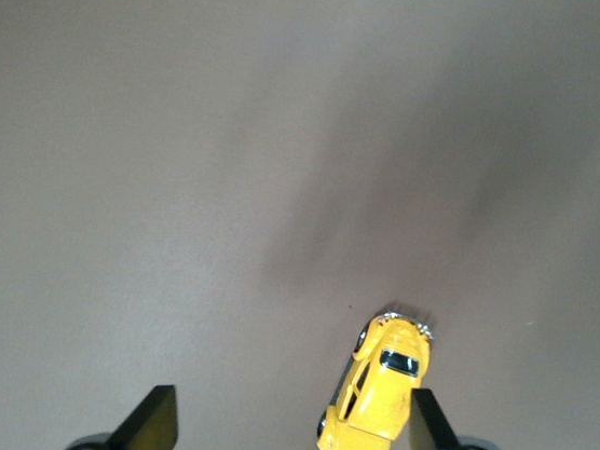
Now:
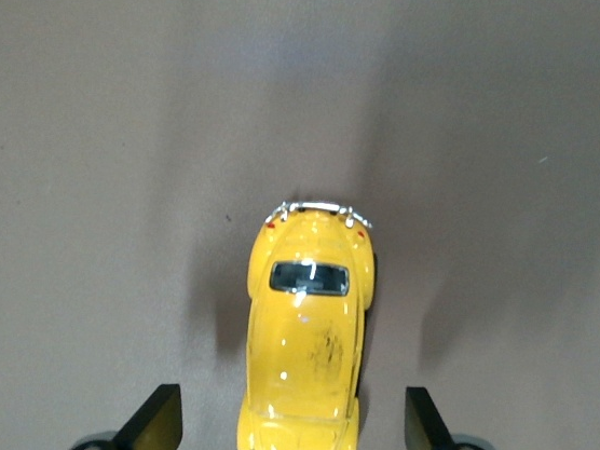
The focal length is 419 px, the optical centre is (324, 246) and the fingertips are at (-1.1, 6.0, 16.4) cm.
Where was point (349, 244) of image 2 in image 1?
[420, 346]
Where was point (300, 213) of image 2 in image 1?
[396, 319]
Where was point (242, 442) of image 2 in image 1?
[323, 437]
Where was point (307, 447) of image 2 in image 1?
[362, 449]
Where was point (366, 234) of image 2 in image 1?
[429, 342]
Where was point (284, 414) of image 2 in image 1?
[359, 429]
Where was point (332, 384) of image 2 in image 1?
[397, 421]
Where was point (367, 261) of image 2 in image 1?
[428, 359]
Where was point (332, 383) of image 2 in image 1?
[397, 420]
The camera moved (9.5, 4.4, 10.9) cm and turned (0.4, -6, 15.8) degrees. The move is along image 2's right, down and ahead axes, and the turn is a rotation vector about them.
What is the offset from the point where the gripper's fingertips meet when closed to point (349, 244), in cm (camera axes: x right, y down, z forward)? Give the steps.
Match in image 1: (420, 346)
Lens distortion: small
With the camera's turn undone = (420, 346) rotated by (-0.4, 6, -15.8) degrees = (492, 315)
Shift in x = 492 - 349 = 143 px
Pixels from centre = 492 - 324 = 168 px
Depth = (focal length * move right - pixels from centre * move ahead) / shift = (419 * 9.5 - 168 * 10.9) / 143 = (3980.5 - 1831.2) / 143 = 2149.3 / 143 = 15.0 cm
Right of the camera = (x - centre x) * depth / focal length = (349 - 324) * 15.0 / 419 = 0.9 cm
Down from the camera = (y - centre y) * depth / focal length = (244 - 246) * 15.0 / 419 = -0.1 cm
From the fingertips = (right, down, depth) - fingertips = (0.9, -0.1, 15.0) - (-1.1, 6.0, 16.4) = (2.0, -6.1, -1.4) cm
If I closed now, would that point be between the fingertips? no
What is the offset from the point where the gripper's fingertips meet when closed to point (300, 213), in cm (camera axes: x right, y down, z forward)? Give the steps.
Match in image 1: (396, 319)
Lens distortion: small
With the camera's turn undone = (396, 319) rotated by (-0.4, 6, -15.8) degrees = (460, 295)
Shift in x = 460 - 300 = 160 px
Pixels from centre = 460 - 324 = 136 px
Depth = (focal length * move right - pixels from centre * move ahead) / shift = (419 * 9.5 - 136 * 10.9) / 160 = (3980.5 - 1482.4) / 160 = 2498.1 / 160 = 15.6 cm
Right of the camera = (x - centre x) * depth / focal length = (300 - 324) * 15.6 / 419 = -0.9 cm
Down from the camera = (y - centre y) * depth / focal length = (213 - 246) * 15.6 / 419 = -1.2 cm
From the fingertips = (right, down, depth) - fingertips = (-0.9, -1.2, 15.6) - (-1.1, 6.0, 16.4) = (0.2, -7.2, -0.8) cm
If I closed now, would that point be between the fingertips? no
